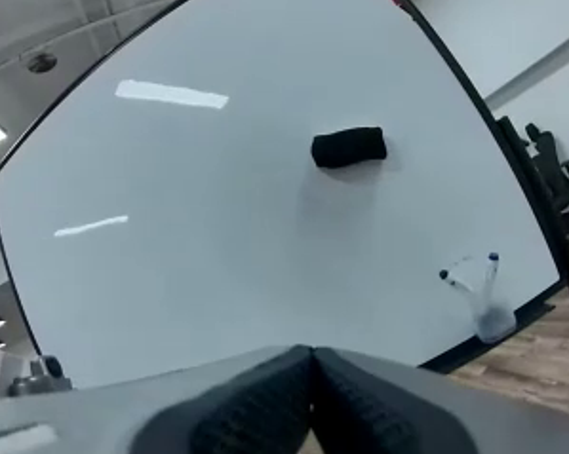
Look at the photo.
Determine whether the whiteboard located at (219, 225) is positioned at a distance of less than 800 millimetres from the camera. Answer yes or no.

Yes

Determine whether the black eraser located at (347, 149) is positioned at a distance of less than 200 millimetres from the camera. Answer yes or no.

No

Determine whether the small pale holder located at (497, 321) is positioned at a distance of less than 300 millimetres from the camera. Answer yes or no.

No

